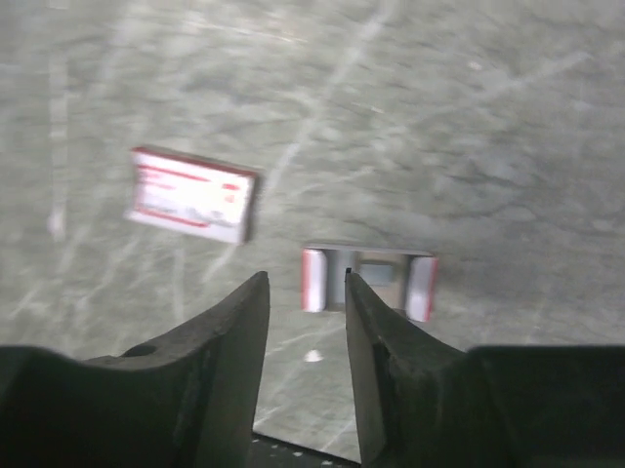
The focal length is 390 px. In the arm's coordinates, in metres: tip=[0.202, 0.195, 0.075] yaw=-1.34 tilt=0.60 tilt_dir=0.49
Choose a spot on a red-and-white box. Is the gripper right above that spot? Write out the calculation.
Red-and-white box: at (187, 194)
Where the gripper would land: (332, 231)
Gap right in the image: about -0.075 m
Gap up in the image: about 0.022 m
Image right, in the arm's axes = (cos(yaw), sin(yaw)) = (cos(-1.34), sin(-1.34)) = (0.229, -0.973)
Image up, in the arm's axes = (-sin(yaw), cos(yaw)) = (0.973, 0.229)
Move = gap right * image right + gap up * image up = -0.075 * (0.229, -0.973) + 0.022 * (0.973, 0.229) = (0.004, 0.078) m
Target = tip + move = (0.202, 0.195) + (0.004, 0.078) = (0.206, 0.273) m
Distance to move = sqrt(0.004^2 + 0.078^2) = 0.078 m
Lined up (within 0.02 m)? 0.078 >= 0.02, so no
